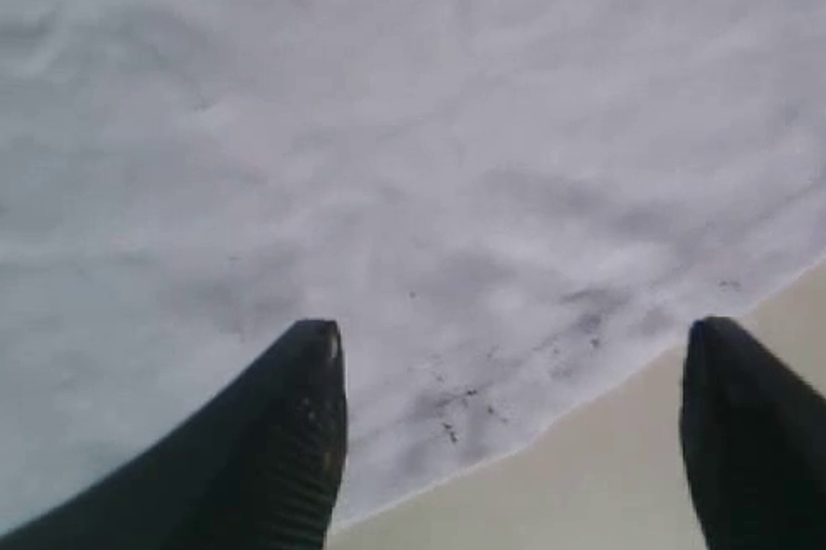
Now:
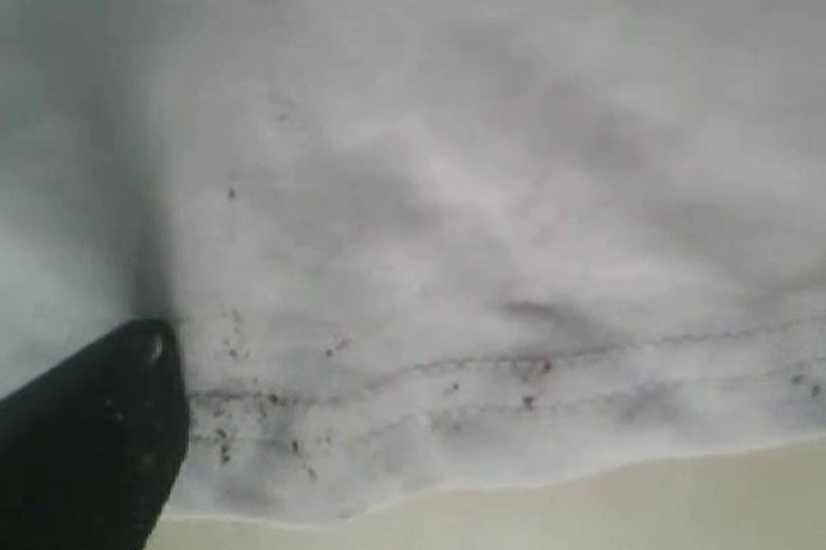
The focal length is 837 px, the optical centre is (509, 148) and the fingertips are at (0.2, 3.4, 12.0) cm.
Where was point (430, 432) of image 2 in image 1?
[553, 381]
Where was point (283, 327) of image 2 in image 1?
[462, 352]
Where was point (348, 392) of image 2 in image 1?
[506, 372]
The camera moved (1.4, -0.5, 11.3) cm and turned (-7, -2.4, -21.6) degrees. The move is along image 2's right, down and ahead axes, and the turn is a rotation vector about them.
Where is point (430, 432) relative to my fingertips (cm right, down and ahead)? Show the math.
In image 1: (553, 381)
Lens distortion: small
Without the rotation = (553, 381) rotated by (7, 2.4, 21.6) degrees = (518, 283)
Shift in y = 283 - 432 = -149 px
Pixels from centre = 283 - 148 = 135 px
Depth = (focal length * move down - pixels from centre * move ahead) / shift = (837 * (-0.5) - 135 * 11.3) / (-149) = (-418.5 - 1525.5) / (-149) = -1944 / (-149) = 13.0 cm
Right of the camera = (x - centre x) * depth / focal length = (430 - 509) * 13.0 / 837 = -1.2 cm
Down from the camera = (y - centre y) * depth / focal length = (432 - 148) * 13.0 / 837 = 4.4 cm
From the fingertips = (right, down, depth) - fingertips = (-1.2, 4.4, 13.0) - (0.2, 3.4, 12.0) = (-1.4, 1.0, 1.0) cm
If I closed now, would that point be between the fingertips? maybe
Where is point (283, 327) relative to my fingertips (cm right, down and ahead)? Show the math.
In image 1: (462, 352)
Lens distortion: small
Without the rotation = (462, 352) rotated by (7, 2.4, 21.6) degrees = (446, 224)
Shift in x = 446 - 283 = 163 px
Pixels from centre = 446 - 509 = -63 px
Depth = (focal length * move right - pixels from centre * move ahead) / shift = (837 * 1.4 - (-63) * 11.3) / 163 = (1171.8 - (-711.9)) / 163 = 1883.7 / 163 = 11.6 cm
Right of the camera = (x - centre x) * depth / focal length = (283 - 509) * 11.6 / 837 = -3.1 cm
Down from the camera = (y - centre y) * depth / focal length = (327 - 148) * 11.6 / 837 = 2.5 cm
From the fingertips = (right, down, depth) - fingertips = (-3.1, 2.5, 11.6) - (0.2, 3.4, 12.0) = (-3.3, -0.9, -0.4) cm
If I closed now, would that point be between the fingertips? maybe
